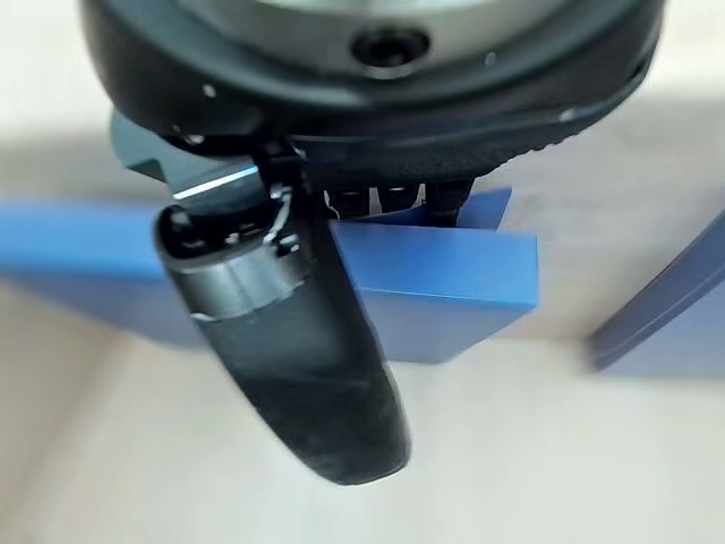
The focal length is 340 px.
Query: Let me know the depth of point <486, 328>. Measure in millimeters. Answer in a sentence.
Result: I'd estimate 155 mm.
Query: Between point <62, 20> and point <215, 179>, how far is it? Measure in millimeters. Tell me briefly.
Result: Estimated: 155 mm.
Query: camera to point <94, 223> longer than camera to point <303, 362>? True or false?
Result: true
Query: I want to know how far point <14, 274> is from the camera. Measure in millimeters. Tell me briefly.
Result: Close to 160 mm.
